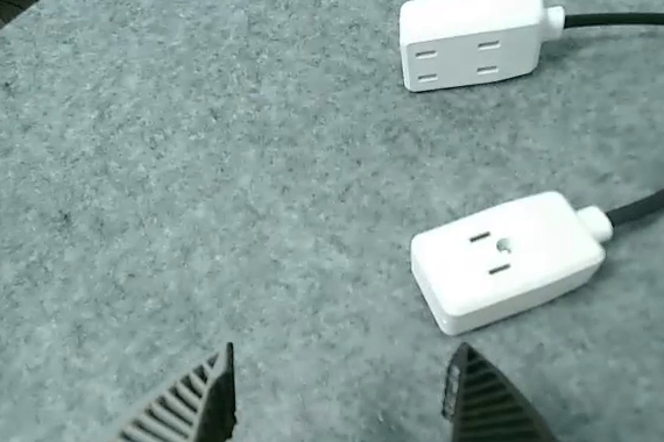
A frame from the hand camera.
The estimate for the length of the white plug at (x=502, y=261) is 5.8 centimeters.
In reality, the white plug at (x=502, y=261) is 3.2 centimeters wide.
Looking through the camera, the white plug at (x=502, y=261) is about 15.4 centimeters away.
